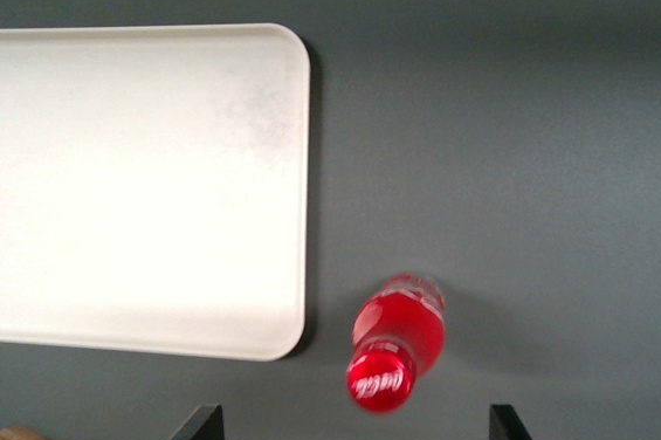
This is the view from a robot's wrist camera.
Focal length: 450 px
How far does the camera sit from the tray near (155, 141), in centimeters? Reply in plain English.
The range from the camera to the tray near (155, 141) is 37 cm.
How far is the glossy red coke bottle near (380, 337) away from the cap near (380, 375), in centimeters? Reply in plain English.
The actual distance between the glossy red coke bottle near (380, 337) and the cap near (380, 375) is close to 2 cm.
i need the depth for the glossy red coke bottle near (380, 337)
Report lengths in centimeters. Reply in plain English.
The glossy red coke bottle near (380, 337) lies at roughly 19 cm from the camera.
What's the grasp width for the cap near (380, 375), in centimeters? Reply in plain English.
The width of the cap near (380, 375) is 3 cm.
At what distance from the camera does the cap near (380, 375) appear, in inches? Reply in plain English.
In this image, the depth of the cap near (380, 375) is roughly 7 in.
